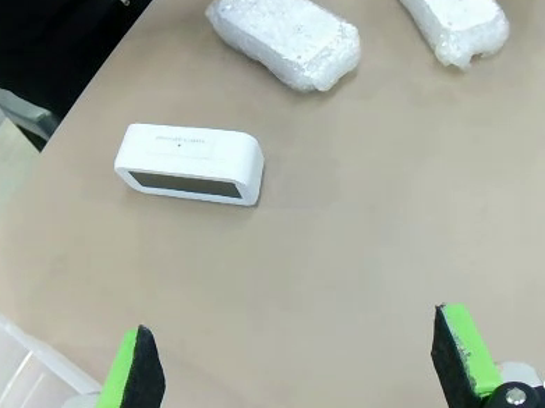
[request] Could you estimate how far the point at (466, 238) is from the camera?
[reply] approx. 457 millimetres
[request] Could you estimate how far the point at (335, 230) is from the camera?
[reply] approx. 480 millimetres
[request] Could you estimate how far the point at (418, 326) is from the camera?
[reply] approx. 440 millimetres
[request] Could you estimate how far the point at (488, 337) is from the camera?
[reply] approx. 425 millimetres
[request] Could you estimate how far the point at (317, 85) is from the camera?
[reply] approx. 497 millimetres
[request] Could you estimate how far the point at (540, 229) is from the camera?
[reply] approx. 447 millimetres
